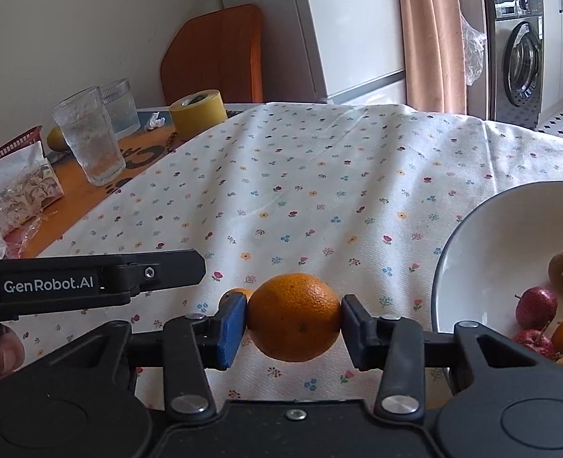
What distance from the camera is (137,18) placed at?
1.028 m

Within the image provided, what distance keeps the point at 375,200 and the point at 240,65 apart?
0.841 metres

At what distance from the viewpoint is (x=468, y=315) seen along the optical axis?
0.521 ft

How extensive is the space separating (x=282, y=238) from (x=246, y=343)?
0.309ft

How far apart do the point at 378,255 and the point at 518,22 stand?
1.663 metres

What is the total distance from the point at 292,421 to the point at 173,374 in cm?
2.7

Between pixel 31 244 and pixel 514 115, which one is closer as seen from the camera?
pixel 31 244

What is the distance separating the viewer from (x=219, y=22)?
104.1 cm

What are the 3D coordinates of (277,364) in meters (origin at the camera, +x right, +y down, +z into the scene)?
(-0.002, 0.075, 0.189)

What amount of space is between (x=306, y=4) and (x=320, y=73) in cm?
19.5

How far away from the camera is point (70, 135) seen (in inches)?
15.72

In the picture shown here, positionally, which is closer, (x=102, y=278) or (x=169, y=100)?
(x=102, y=278)

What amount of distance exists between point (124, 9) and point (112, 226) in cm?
105.5

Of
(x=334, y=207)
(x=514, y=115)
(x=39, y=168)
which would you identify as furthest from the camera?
(x=514, y=115)

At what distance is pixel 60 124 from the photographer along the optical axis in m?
0.392

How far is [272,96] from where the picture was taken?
1.110m

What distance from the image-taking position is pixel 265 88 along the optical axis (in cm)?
112.4

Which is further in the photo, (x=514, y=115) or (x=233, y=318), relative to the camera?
(x=514, y=115)

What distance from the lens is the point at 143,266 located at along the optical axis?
0.138 meters

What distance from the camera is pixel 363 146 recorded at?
0.361 metres

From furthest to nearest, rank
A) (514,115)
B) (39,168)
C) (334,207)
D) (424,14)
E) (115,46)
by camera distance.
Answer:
(514,115) → (115,46) → (424,14) → (39,168) → (334,207)

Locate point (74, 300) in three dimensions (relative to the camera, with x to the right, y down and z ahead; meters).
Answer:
(-0.072, 0.025, 0.108)

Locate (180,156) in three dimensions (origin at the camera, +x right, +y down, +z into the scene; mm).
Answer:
(-123, -87, 419)
